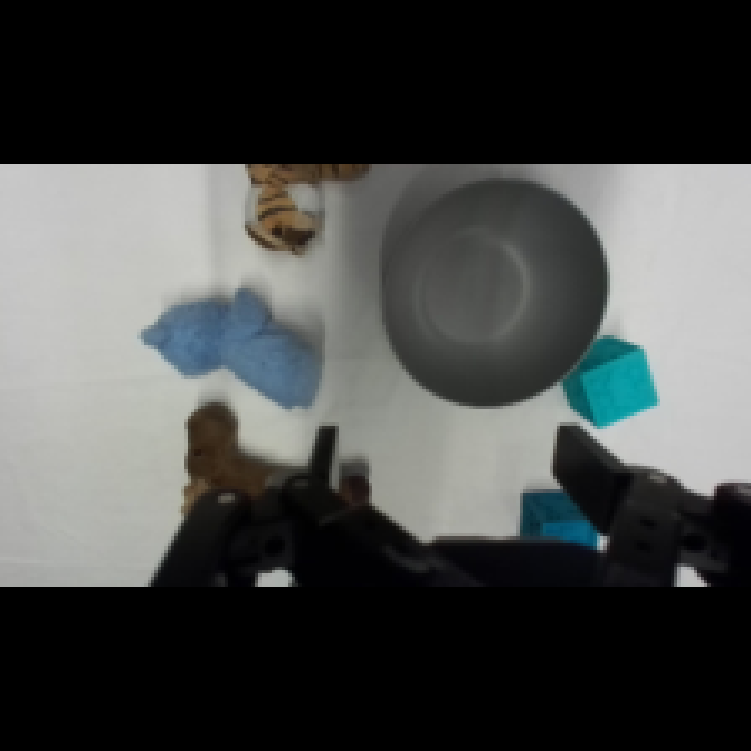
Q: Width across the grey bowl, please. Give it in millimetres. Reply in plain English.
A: From the image, the width of the grey bowl is estimated at 172 millimeters.
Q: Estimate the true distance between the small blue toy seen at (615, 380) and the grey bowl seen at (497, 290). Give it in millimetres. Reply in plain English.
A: The straight-line distance between the small blue toy seen at (615, 380) and the grey bowl seen at (497, 290) is 127 millimeters.
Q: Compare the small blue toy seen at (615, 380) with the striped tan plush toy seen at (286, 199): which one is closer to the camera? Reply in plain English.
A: In the comparison between the small blue toy seen at (615, 380) and the striped tan plush toy seen at (286, 199), the closer to the camera is the striped tan plush toy.
